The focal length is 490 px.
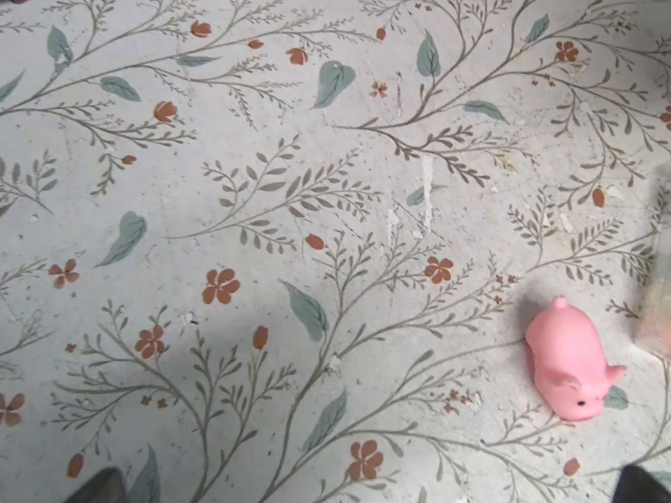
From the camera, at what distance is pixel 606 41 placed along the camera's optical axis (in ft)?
0.965

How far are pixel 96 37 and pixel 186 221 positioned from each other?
114mm

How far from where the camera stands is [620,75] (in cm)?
28.6

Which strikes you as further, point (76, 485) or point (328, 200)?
point (328, 200)

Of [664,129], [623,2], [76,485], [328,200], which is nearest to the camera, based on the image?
[76,485]

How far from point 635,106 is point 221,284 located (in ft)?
0.845

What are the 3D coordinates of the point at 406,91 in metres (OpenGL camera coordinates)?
(0.041, 0.085, -0.272)

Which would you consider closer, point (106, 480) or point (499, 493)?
point (106, 480)

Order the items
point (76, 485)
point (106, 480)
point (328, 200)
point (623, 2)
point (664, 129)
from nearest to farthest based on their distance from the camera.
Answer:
point (106, 480) → point (76, 485) → point (328, 200) → point (664, 129) → point (623, 2)

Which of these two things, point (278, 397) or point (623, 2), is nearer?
point (278, 397)

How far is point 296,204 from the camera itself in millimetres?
247

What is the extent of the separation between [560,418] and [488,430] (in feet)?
0.108

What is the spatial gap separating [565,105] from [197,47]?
0.703 ft

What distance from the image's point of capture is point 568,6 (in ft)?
0.985

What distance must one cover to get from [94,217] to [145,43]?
97 mm

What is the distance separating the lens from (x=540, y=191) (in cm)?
25.8

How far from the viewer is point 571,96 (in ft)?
0.914

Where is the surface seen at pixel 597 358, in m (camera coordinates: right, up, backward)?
(0.114, -0.043, -0.207)

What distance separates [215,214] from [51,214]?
0.242ft

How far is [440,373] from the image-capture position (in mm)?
226

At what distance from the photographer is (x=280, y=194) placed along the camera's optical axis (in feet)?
0.812

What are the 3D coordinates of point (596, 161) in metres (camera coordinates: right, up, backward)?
(0.149, 0.048, -0.266)

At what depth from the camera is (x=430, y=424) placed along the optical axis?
220 mm
